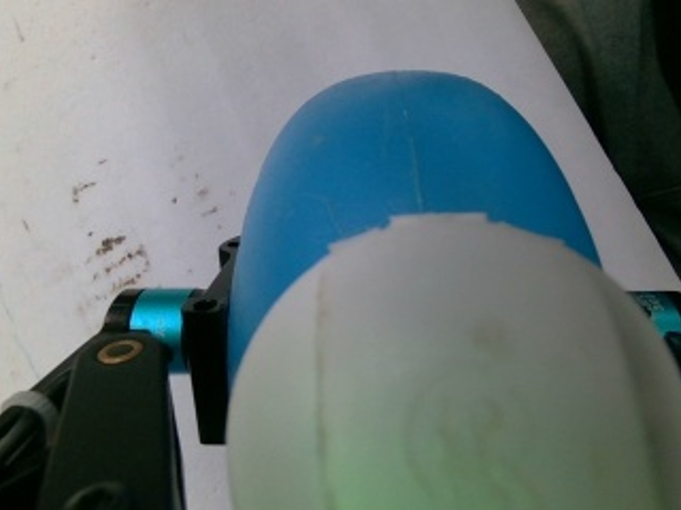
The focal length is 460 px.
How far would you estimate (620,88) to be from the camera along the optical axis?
1.009 feet

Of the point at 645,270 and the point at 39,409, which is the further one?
the point at 645,270

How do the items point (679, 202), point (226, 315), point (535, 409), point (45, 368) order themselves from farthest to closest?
1. point (679, 202)
2. point (45, 368)
3. point (226, 315)
4. point (535, 409)

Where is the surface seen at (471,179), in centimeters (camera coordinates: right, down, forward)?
(2.5, -1.5, 8.8)

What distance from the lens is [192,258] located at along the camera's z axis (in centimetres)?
23.1

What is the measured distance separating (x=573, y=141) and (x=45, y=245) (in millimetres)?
269

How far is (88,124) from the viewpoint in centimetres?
24.2

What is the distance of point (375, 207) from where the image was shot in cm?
8.4

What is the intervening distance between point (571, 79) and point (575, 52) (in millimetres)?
17

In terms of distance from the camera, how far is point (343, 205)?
3.39 inches

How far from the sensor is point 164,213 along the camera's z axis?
23.5 cm

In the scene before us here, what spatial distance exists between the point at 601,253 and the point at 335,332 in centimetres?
19.2

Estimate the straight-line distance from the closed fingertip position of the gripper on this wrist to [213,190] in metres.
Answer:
0.15

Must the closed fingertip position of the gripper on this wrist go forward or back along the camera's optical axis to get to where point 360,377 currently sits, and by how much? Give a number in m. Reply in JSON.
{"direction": "back", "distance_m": 0.050}

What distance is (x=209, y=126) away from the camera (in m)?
0.24

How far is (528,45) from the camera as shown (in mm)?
226

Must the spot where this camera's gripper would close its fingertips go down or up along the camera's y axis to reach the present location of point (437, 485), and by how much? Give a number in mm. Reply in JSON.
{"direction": "down", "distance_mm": 21}

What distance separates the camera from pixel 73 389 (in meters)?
0.07

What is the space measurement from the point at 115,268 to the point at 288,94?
4.86 inches

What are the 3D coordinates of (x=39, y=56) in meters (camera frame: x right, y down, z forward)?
(-0.160, -0.106, 0.248)

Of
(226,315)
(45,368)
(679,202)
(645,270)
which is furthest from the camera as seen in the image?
(679,202)

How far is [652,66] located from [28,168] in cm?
38.1

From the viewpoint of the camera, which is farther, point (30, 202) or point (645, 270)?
point (30, 202)

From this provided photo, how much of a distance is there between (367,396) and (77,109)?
0.817 ft

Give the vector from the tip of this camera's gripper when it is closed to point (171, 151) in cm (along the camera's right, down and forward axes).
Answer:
(-9.9, -6.0, 12.4)

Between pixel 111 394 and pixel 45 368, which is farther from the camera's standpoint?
pixel 45 368

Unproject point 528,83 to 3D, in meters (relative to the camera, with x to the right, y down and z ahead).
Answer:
(0.093, -0.084, 0.224)
